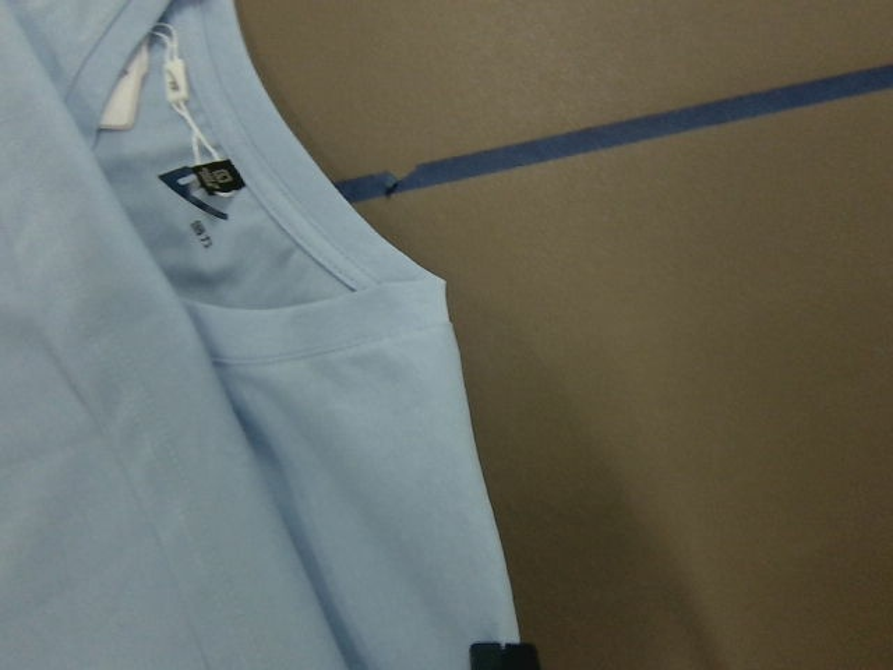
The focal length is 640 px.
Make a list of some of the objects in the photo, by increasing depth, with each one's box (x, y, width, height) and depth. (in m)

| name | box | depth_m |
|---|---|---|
| light blue shirt | [0, 0, 518, 670] | 0.214 |
| blue tape strip | [335, 66, 558, 136] | 0.248 |

